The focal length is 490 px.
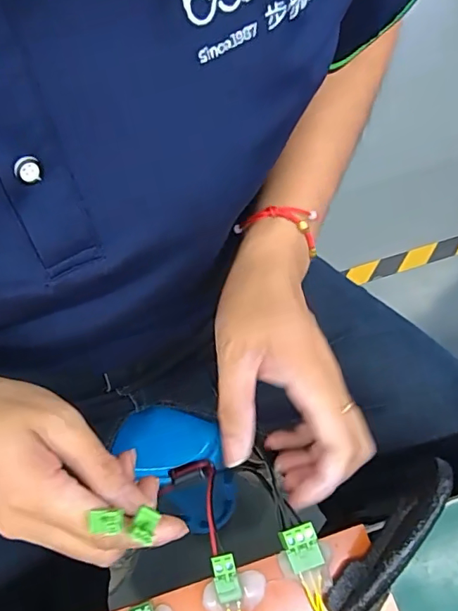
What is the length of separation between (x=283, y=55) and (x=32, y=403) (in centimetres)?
20.2

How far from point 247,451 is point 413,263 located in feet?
3.440

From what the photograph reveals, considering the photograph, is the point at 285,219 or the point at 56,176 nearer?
the point at 56,176

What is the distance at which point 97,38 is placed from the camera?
196mm

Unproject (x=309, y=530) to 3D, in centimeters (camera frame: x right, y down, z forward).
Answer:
(4.0, 11.3, 23.6)

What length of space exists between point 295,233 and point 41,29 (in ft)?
0.615

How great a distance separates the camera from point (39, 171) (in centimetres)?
21.1

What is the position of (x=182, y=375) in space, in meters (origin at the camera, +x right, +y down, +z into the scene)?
(-0.046, 0.070, 0.473)

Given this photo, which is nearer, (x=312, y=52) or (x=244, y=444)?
(x=312, y=52)

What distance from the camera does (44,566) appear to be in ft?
1.338

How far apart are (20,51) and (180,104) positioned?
0.065 m

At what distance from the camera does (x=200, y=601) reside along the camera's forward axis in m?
0.231

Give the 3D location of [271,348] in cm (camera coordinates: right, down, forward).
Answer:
(2.4, 2.6, 28.1)

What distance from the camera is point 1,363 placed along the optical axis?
30.8 centimetres

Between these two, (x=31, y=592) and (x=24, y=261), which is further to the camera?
(x=31, y=592)

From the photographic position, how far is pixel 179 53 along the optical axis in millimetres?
212

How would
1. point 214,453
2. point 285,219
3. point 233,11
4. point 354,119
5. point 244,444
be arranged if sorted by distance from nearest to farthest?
point 233,11 < point 244,444 < point 285,219 < point 354,119 < point 214,453

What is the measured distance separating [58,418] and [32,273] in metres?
0.075

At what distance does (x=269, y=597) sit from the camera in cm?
23.5

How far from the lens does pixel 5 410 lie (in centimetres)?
24.0

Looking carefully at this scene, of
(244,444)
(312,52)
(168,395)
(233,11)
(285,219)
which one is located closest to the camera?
(233,11)

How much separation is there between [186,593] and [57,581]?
9.58 inches

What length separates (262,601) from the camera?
0.768 feet
